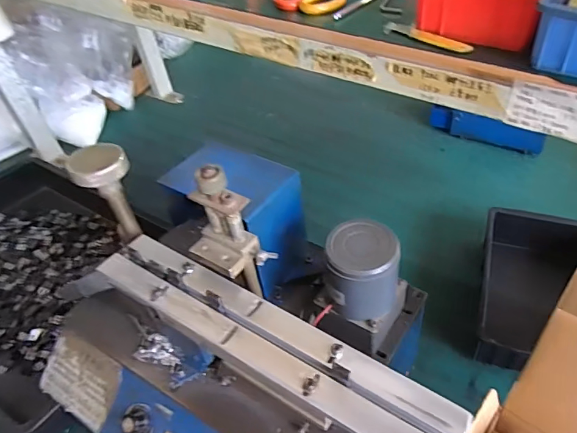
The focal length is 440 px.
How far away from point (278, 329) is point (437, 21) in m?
0.358

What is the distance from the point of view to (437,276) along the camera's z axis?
2.598ft

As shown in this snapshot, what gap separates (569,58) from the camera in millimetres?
370

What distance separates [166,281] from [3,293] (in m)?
0.567

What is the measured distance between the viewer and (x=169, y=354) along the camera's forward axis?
1.685 ft

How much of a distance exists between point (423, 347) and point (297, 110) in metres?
0.792

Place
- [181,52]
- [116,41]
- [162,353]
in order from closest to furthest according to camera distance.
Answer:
[162,353] → [116,41] → [181,52]

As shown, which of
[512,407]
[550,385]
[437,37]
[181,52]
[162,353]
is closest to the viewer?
[550,385]

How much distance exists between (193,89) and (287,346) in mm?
1212

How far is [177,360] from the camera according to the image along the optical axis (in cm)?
50.8

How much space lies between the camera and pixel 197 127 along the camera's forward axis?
1.210 meters

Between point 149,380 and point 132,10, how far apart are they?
1.717ft

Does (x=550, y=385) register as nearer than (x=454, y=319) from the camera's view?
Yes

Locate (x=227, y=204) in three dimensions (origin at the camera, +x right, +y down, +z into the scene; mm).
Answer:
(-48, -10, 386)

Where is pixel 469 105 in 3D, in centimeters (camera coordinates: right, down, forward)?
(19.6, -12.0, 45.1)

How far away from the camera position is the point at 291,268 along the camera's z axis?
0.592 m

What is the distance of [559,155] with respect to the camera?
942 millimetres

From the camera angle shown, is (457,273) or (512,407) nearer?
(512,407)

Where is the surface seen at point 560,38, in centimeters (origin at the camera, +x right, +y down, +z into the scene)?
(24.5, -16.1, 36.7)

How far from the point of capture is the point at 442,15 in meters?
0.451

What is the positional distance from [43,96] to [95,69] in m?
0.148

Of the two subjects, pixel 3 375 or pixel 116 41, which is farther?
pixel 116 41

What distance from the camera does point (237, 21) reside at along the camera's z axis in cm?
58.6
